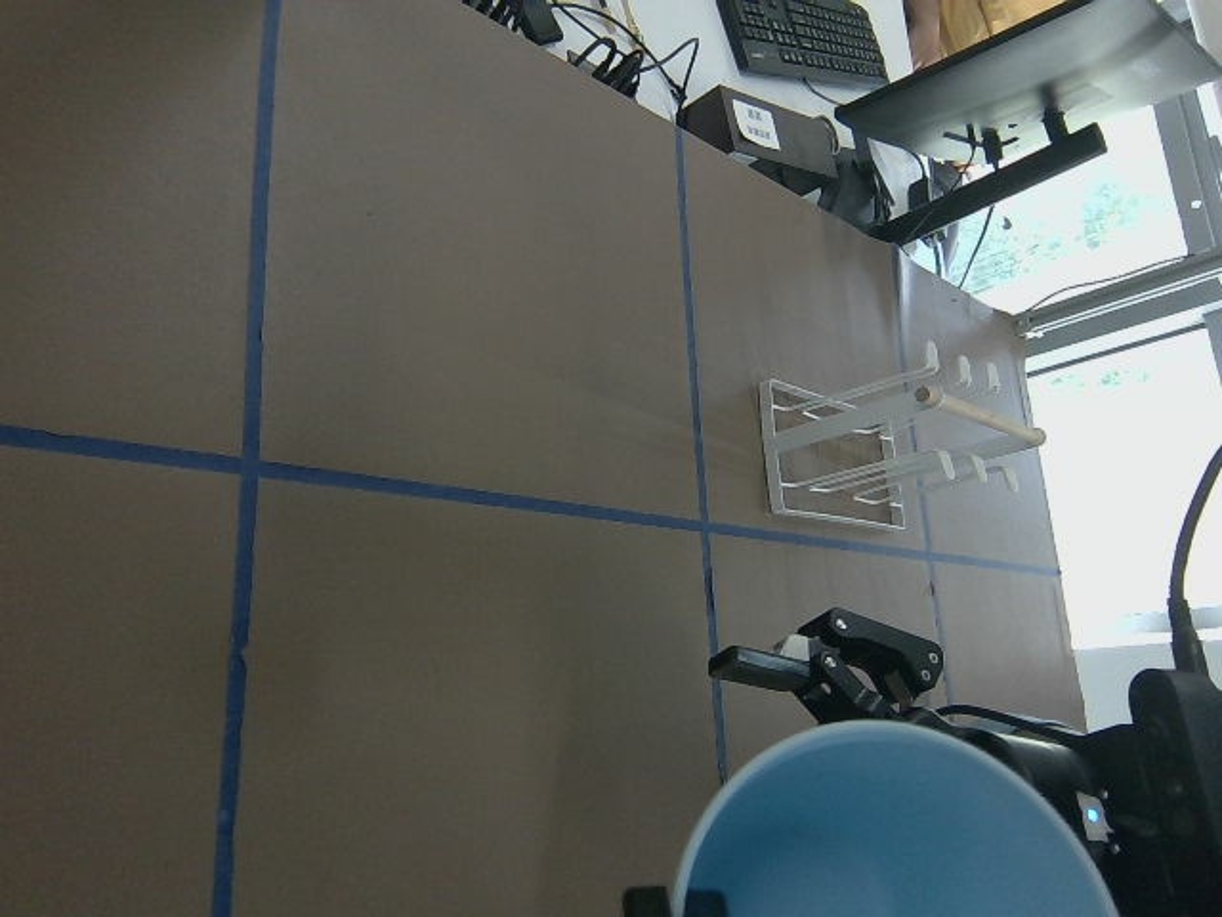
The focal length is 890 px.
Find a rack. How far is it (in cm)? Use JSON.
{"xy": [837, 469], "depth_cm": 93.7}
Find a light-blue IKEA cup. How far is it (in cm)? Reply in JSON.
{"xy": [854, 820], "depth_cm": 24.9}
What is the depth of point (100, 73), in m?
0.490
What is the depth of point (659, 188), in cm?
82.6
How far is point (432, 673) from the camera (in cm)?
55.3
